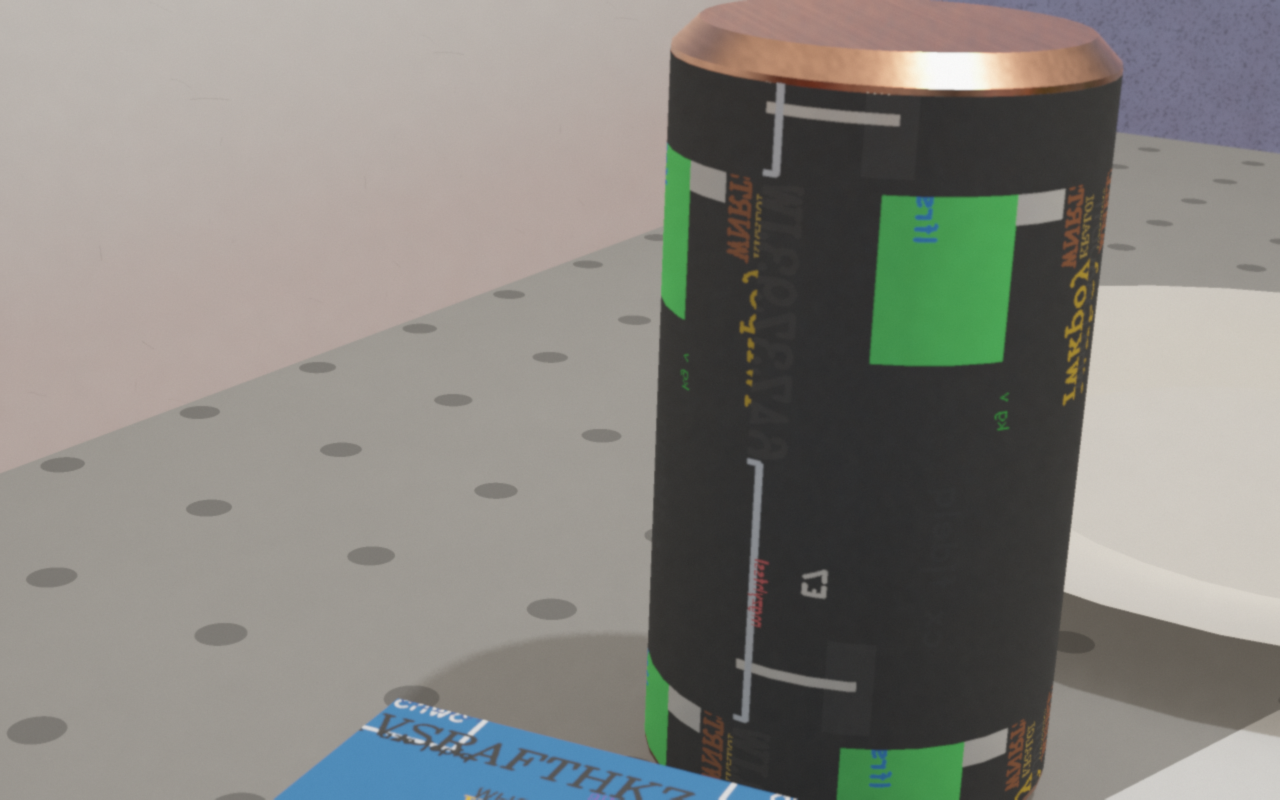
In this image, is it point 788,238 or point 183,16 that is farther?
point 183,16

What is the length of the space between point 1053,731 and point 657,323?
0.25 m

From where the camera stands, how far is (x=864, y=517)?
27.2cm

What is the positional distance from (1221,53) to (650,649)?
105.25 inches

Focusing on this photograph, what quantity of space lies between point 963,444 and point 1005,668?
0.128 feet

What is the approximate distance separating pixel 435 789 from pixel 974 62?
0.12 metres

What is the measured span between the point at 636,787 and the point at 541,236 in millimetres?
544

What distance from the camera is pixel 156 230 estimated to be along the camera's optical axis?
58.1 centimetres

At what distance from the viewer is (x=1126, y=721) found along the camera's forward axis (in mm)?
337

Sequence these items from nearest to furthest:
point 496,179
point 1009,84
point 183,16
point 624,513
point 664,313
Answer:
point 1009,84, point 664,313, point 624,513, point 183,16, point 496,179

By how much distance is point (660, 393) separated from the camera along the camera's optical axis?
0.30 metres

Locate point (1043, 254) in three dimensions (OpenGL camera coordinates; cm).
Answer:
(5.6, 2.0, -26.6)

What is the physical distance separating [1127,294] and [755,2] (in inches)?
10.76

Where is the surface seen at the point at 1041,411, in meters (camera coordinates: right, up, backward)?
(0.057, -0.002, -0.275)

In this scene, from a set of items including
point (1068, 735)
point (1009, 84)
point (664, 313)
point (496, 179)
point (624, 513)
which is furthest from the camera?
point (496, 179)

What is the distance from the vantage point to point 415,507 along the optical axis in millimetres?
420

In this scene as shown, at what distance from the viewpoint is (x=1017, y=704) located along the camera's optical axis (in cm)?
29.2

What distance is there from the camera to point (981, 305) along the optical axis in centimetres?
26.4

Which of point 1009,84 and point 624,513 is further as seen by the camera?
point 624,513

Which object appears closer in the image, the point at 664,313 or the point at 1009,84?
the point at 1009,84

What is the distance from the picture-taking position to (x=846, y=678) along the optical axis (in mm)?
280

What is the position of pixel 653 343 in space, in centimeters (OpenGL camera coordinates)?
(0.4, 1.6, -53.9)

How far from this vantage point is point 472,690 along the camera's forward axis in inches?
13.39
